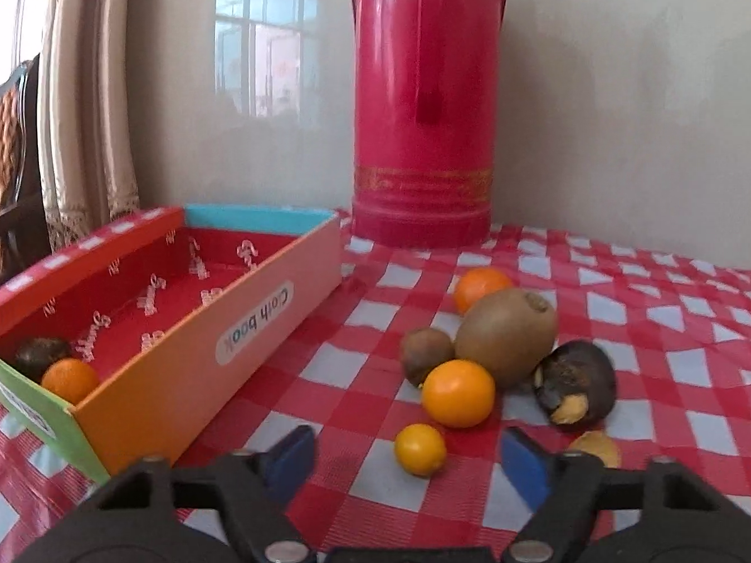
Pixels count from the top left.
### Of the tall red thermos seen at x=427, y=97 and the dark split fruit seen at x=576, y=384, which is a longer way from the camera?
The tall red thermos

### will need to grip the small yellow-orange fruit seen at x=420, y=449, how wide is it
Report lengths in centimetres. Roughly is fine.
2 centimetres

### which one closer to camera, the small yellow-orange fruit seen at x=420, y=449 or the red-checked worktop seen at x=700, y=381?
The small yellow-orange fruit

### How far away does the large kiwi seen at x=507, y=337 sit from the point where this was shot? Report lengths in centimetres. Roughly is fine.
19 centimetres

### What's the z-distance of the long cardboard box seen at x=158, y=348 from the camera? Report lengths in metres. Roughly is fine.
0.14 metres

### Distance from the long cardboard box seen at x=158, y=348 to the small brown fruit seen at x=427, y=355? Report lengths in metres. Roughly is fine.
0.12 metres

